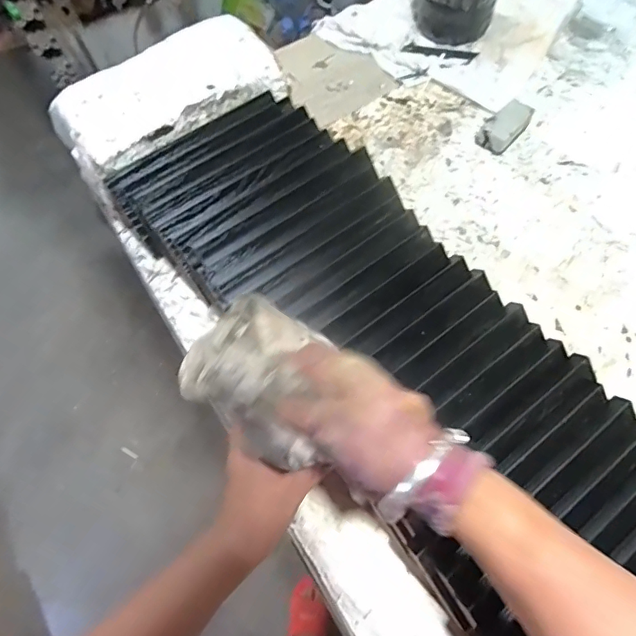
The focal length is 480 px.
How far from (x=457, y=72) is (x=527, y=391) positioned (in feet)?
1.51

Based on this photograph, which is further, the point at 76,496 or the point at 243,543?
the point at 76,496

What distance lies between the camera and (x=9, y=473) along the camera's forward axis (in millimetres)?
1429

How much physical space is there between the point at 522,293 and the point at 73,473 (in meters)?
1.35

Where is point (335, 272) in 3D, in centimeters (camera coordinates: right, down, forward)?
(1.6, -4.3, 45.2)

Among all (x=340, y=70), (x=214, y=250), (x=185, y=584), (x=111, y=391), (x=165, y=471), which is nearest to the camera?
(x=185, y=584)

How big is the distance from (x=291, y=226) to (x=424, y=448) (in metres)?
0.28

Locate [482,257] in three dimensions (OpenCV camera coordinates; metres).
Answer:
(0.184, -0.068, 0.537)

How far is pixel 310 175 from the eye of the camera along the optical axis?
1.625ft

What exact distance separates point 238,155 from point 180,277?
0.15 m

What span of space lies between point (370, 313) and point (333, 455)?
184mm

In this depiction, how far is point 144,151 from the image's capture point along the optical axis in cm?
51.1

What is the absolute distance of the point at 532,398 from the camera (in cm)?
39.3

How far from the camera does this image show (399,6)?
27.66 inches

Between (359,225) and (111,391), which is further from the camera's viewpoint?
(111,391)

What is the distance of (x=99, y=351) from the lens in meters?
1.58

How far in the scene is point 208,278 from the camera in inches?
17.95

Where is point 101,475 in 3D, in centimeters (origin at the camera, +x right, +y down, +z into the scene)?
(-60.4, 44.2, 137.1)

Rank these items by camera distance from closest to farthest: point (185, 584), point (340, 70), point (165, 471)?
point (185, 584) < point (340, 70) < point (165, 471)

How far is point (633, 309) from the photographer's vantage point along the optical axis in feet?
1.66

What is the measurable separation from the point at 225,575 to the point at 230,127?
42.9 centimetres

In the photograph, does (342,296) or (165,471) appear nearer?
(342,296)

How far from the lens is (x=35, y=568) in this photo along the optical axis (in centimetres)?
127.5
